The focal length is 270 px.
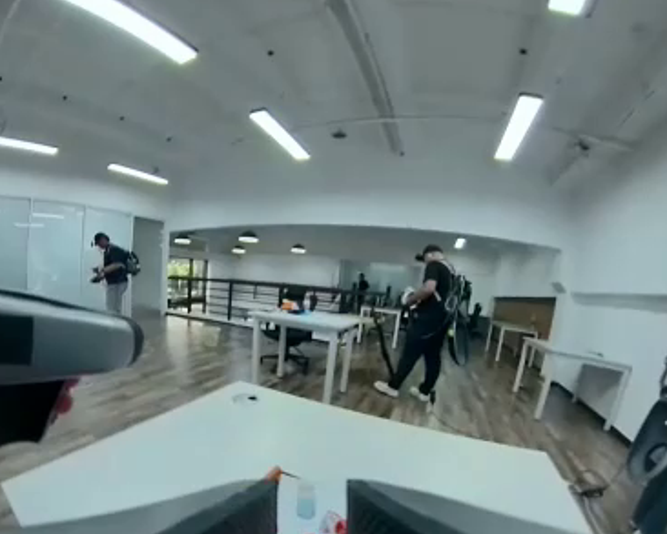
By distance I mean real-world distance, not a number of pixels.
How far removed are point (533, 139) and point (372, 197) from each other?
7.764 ft

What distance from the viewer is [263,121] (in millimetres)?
2851

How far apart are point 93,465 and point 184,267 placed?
5978mm

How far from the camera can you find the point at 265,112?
2.711 m

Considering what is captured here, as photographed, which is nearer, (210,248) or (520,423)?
(520,423)

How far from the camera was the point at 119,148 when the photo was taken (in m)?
4.426

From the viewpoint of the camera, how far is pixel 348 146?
14.803ft

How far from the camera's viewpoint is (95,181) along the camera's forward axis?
417.9 centimetres

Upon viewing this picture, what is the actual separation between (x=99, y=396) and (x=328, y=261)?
4299mm

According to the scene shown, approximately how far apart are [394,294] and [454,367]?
1952mm

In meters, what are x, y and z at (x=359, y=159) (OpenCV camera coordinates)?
(0.428, -1.746, 4.539)

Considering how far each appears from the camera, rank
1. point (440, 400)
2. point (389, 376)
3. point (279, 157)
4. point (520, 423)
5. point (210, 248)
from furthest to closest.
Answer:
1. point (210, 248)
2. point (279, 157)
3. point (389, 376)
4. point (440, 400)
5. point (520, 423)

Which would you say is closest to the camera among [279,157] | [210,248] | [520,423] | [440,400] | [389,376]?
[520,423]

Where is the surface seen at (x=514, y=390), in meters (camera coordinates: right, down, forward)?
(2.322, 1.416, 2.890)

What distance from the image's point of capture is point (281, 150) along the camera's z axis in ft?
15.833

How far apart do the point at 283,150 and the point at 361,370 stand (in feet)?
12.794

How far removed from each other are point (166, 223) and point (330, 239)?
3599 mm

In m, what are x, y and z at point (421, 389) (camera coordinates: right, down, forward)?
(0.893, 1.160, 2.461)

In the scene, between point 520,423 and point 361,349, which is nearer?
point 520,423

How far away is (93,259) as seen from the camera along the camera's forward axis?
4143mm

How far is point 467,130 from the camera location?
3.415 m

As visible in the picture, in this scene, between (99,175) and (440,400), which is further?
(99,175)

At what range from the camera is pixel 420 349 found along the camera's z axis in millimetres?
2424
